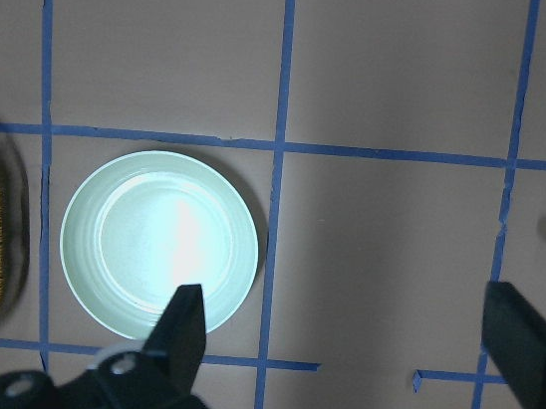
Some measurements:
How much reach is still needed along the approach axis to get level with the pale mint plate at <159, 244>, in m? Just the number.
0.31
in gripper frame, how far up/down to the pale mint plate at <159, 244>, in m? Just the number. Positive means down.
0.09
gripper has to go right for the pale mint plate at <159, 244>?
No
